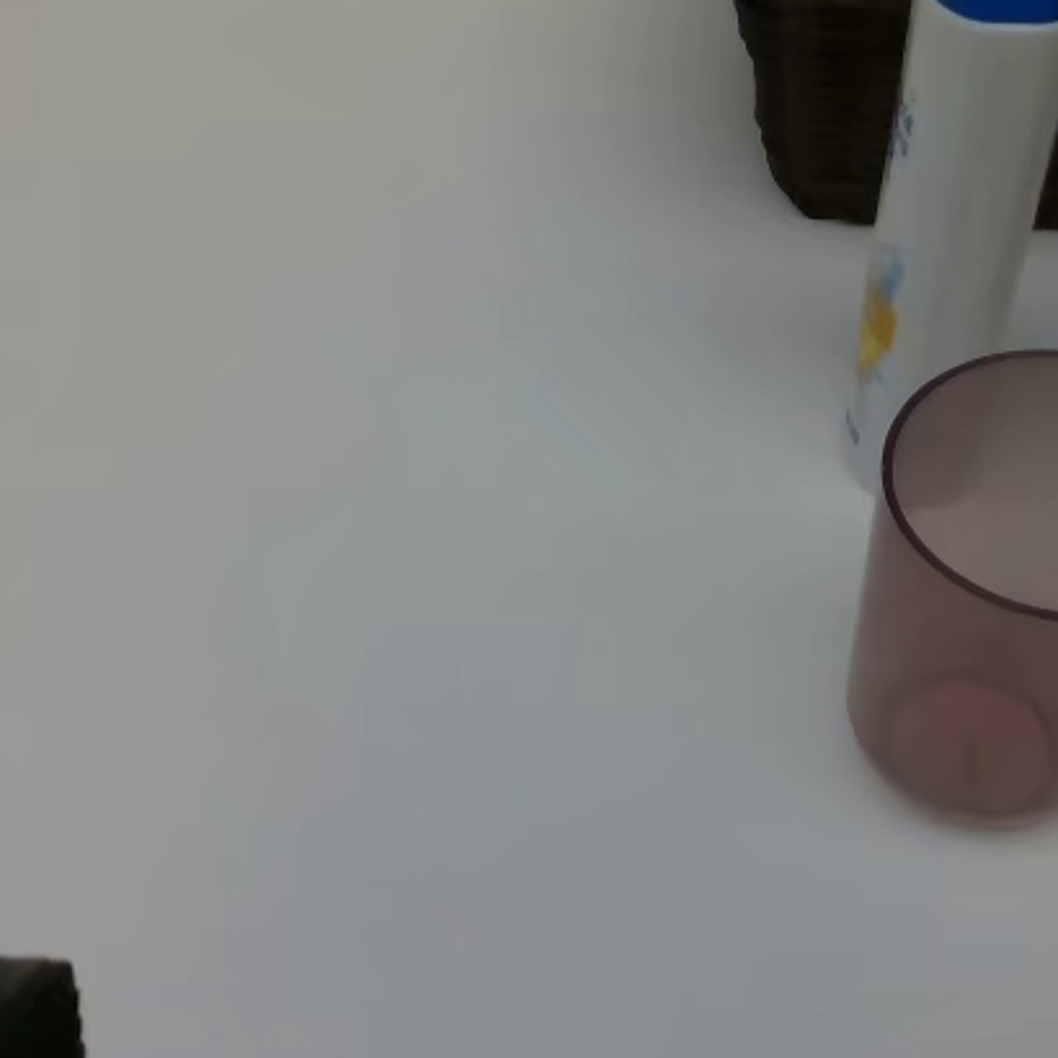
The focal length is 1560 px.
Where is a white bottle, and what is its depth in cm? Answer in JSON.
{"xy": [989, 58], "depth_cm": 35.0}
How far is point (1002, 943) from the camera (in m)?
0.361
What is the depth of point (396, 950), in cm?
36.9
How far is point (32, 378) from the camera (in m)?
0.488
